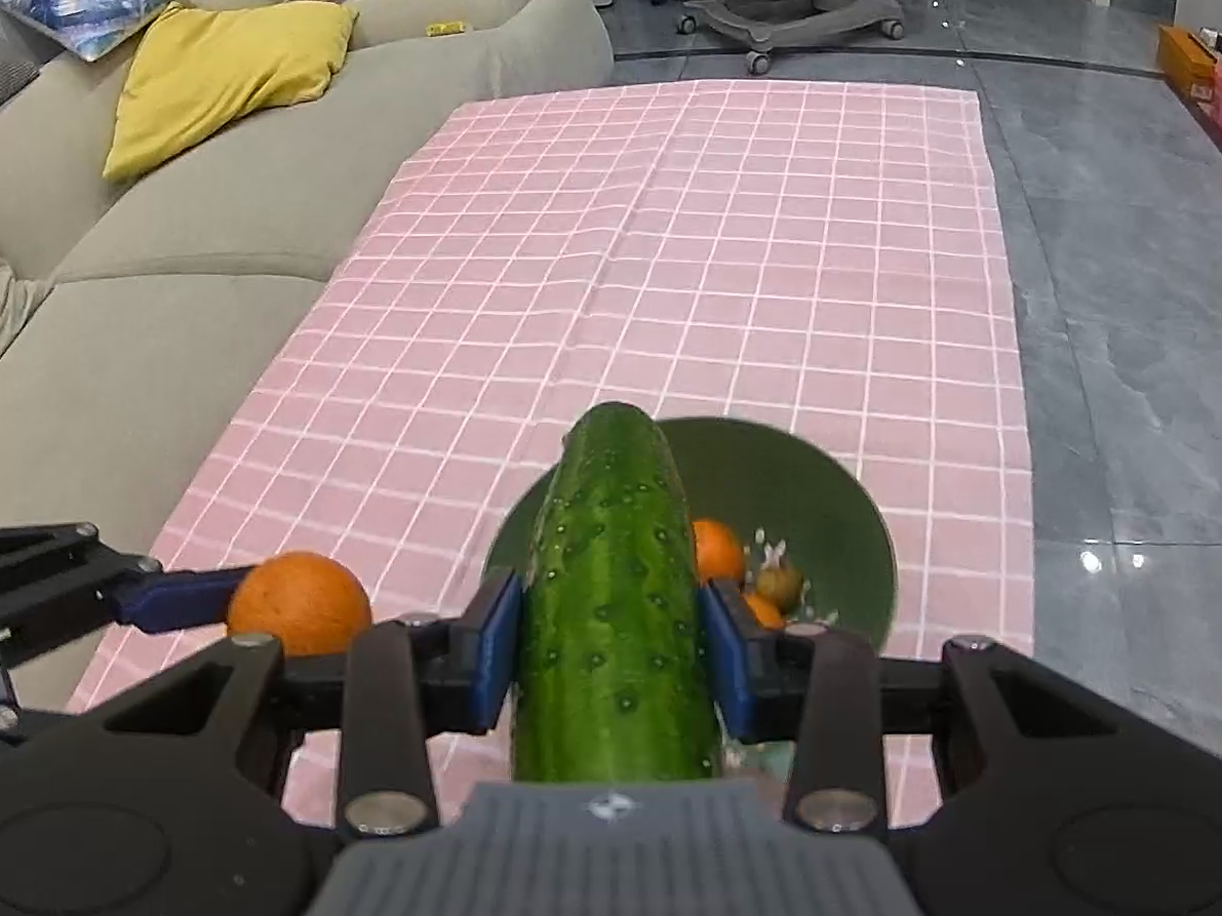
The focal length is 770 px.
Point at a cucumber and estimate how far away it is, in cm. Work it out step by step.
Pixel: (615, 600)
Opposite edges: (526, 595), (698, 590)
Apparent size = sqrt((698 - 526)^2 + (595 - 590)^2) = 172 px
Physical size ≈ 3.0 cm
Depth = focal length * physical size / apparent size = 770 * 3.0 / 172 = 13.4 cm
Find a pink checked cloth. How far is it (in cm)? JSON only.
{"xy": [707, 251], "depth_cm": 64.7}
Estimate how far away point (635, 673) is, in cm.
10.6
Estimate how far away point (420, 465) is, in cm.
53.5
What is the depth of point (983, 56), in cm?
178.4
